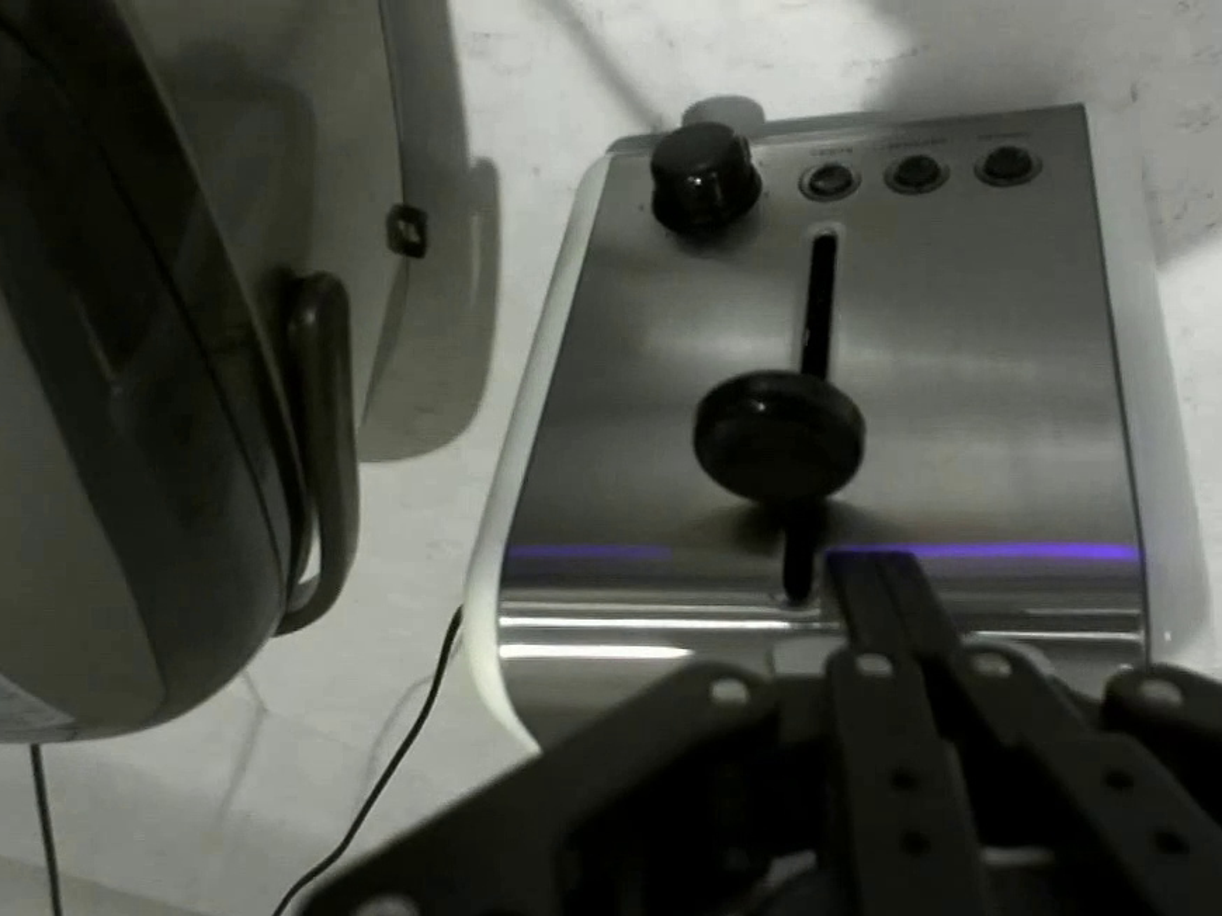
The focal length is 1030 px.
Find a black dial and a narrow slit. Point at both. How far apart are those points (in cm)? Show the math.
Black dial: pixel (703, 174), depth ≈ 25.8 cm
Narrow slit: pixel (818, 304), depth ≈ 25.1 cm
Gap across the image ≈ 4.4 cm
Depth gap = 25.8 - 25.1 = 0.7 cm
Straight-line distance = √(gap across the image² + depth gap²) = √(4.4² + 0.7²) = 4.5 cm
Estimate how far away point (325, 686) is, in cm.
75.2
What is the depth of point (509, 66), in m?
0.31
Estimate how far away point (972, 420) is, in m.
0.21
